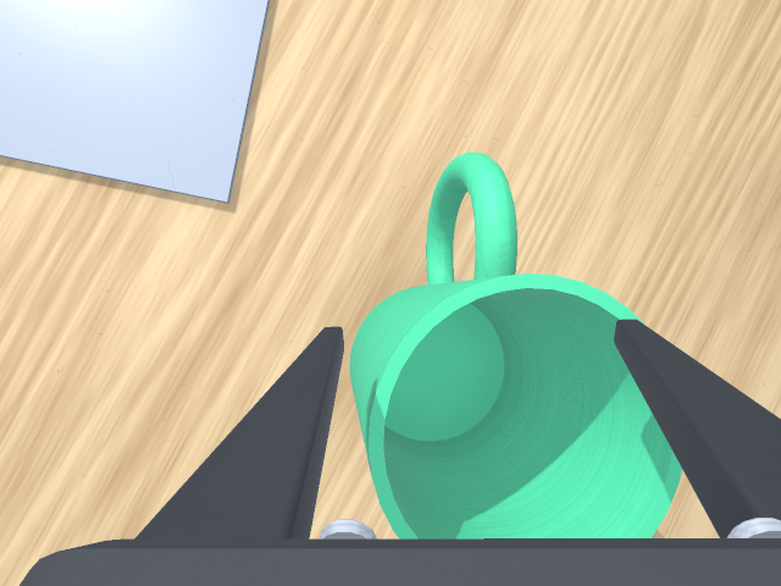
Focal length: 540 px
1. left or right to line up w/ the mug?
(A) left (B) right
(B) right
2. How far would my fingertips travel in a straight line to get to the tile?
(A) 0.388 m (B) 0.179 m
(B) 0.179 m
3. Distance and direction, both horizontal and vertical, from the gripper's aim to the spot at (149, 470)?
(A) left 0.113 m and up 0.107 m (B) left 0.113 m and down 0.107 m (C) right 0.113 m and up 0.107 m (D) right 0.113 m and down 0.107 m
(B) left 0.113 m and down 0.107 m
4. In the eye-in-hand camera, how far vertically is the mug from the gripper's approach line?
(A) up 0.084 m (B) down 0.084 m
(B) down 0.084 m
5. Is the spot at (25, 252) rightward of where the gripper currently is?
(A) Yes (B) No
(B) No
